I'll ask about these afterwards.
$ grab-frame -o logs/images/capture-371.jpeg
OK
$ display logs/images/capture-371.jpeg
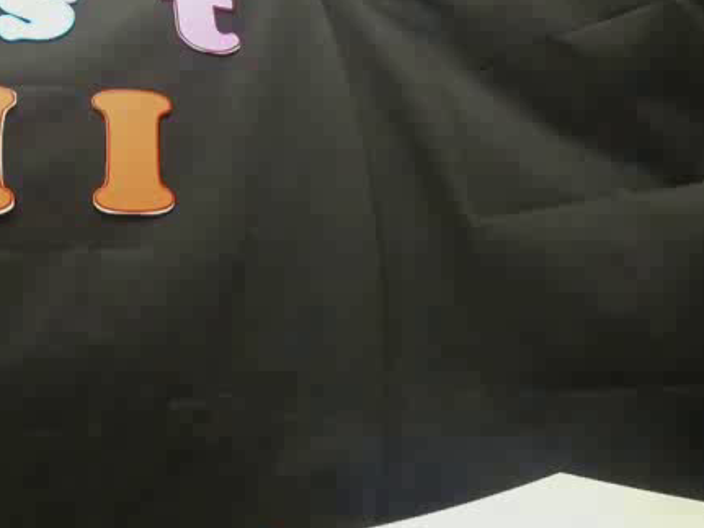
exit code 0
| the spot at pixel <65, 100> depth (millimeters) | 1039 |
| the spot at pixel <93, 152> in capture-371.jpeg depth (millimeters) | 1050 |
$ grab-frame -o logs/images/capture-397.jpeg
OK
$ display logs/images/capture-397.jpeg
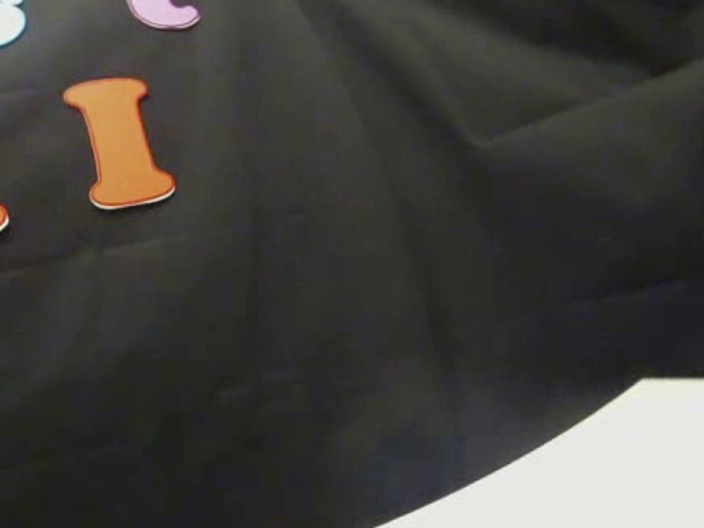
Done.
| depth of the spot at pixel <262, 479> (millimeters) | 1032 |
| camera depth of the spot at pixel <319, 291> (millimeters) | 1156 |
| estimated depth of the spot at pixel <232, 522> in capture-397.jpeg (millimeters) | 989 |
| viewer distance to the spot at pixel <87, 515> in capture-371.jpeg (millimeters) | 919 |
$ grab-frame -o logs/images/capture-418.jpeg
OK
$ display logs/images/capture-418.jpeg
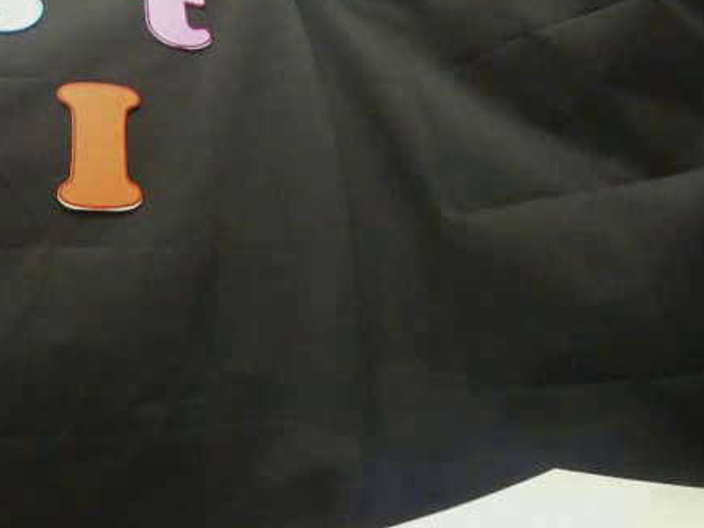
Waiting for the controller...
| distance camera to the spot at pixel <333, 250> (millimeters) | 1251 |
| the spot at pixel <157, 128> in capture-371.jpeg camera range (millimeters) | 1135 |
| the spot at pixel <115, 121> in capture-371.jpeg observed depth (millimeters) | 1088 |
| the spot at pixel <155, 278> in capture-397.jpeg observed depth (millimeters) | 999 |
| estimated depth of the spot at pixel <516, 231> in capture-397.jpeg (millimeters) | 1132 |
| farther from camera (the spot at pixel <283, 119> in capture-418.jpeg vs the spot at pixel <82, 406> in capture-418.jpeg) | spot at pixel <283, 119> in capture-418.jpeg |
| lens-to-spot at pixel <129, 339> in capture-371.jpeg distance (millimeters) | 1025 |
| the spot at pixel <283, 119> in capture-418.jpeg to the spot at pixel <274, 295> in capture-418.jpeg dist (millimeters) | 490 |
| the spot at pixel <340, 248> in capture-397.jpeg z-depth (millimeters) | 1194 |
